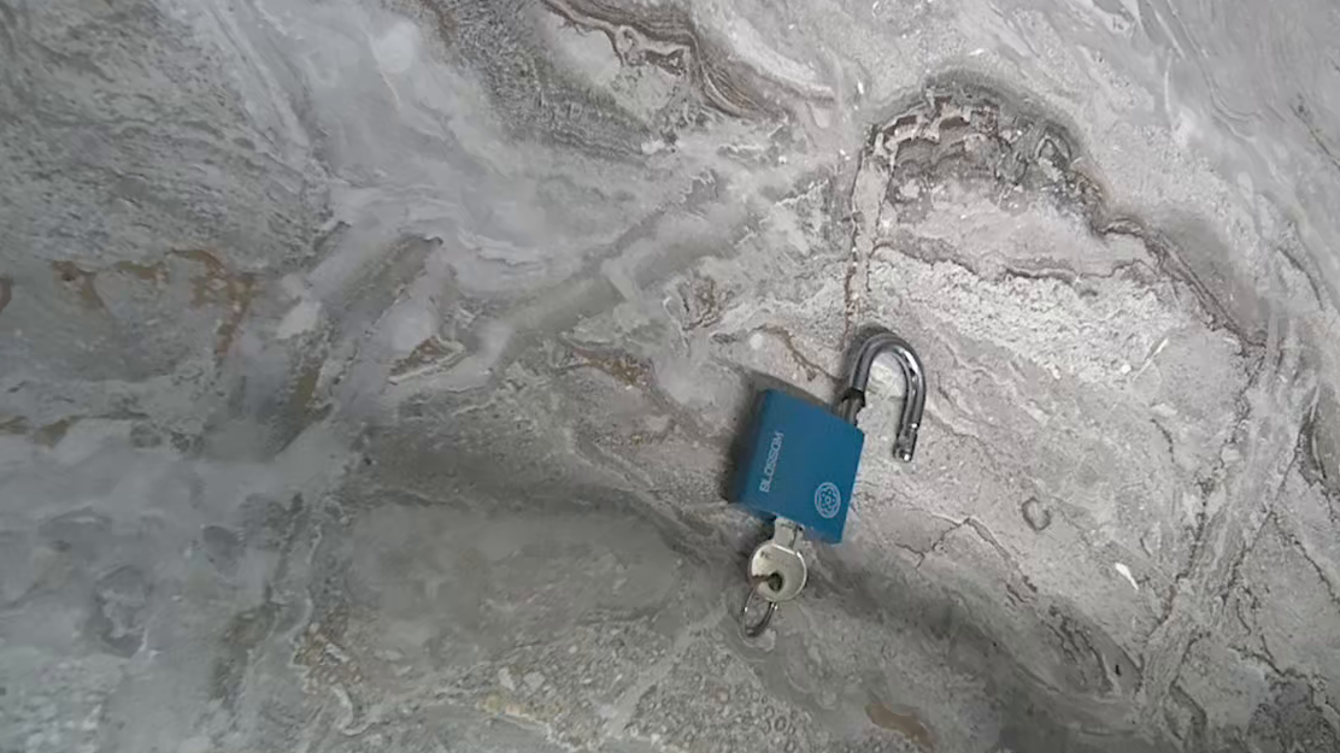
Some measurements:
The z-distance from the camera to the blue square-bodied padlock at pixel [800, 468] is 24.2 centimetres.
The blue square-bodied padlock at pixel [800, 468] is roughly 3.5 centimetres across.
